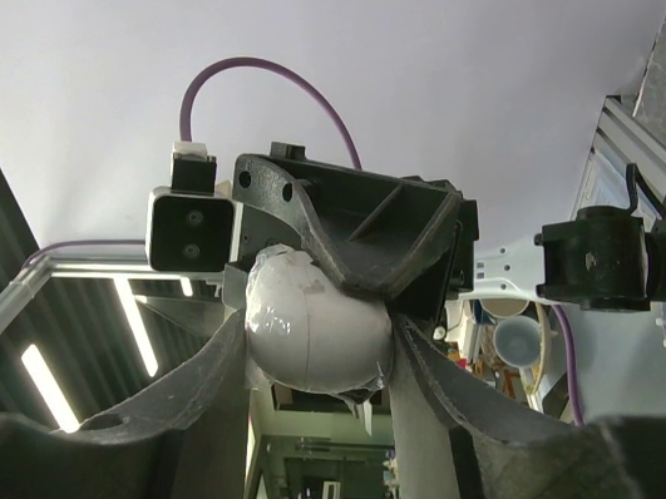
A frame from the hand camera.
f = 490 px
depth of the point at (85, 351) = 3112 millimetres
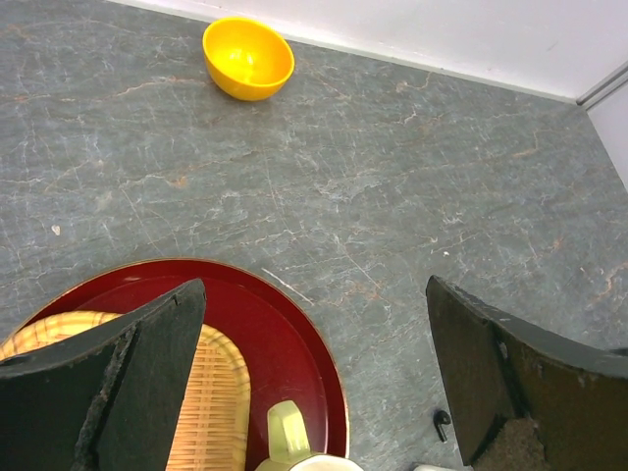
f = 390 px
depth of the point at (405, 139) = 586 millimetres
